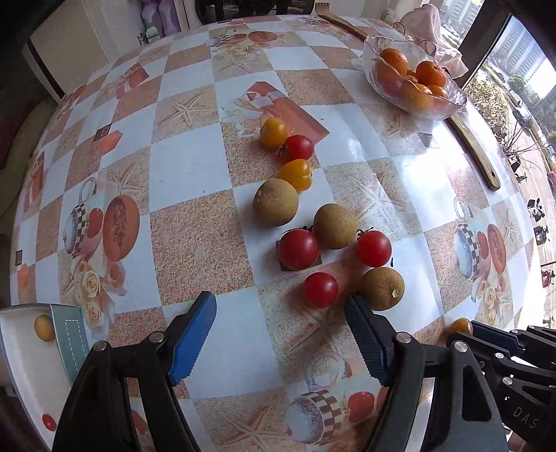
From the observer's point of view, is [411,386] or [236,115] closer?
[411,386]

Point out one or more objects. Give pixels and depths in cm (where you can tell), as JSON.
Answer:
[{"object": "red tomato", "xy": [320, 289], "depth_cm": 10.8}, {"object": "wooden board", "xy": [474, 153]}, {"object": "white tray", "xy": [24, 351]}]

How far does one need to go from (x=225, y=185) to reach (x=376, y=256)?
106 mm

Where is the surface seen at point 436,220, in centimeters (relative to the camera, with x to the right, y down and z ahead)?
(12.5, -1.3, 13.8)

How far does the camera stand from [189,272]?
0.124 meters

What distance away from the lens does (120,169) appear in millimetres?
142

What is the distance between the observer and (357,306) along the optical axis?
0.327ft

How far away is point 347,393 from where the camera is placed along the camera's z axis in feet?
0.351

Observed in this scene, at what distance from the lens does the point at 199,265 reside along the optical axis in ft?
0.412

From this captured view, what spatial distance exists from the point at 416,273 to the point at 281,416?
0.133m

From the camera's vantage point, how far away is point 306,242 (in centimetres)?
11.1

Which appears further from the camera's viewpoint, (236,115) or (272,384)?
(236,115)

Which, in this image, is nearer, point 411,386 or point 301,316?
point 411,386

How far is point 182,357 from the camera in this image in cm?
6.7

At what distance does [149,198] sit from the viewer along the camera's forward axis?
0.136 meters

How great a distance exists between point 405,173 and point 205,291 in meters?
0.169

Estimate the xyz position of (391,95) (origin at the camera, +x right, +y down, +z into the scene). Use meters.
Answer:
(0.109, -0.139, 0.155)

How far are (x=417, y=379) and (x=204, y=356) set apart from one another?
115 millimetres
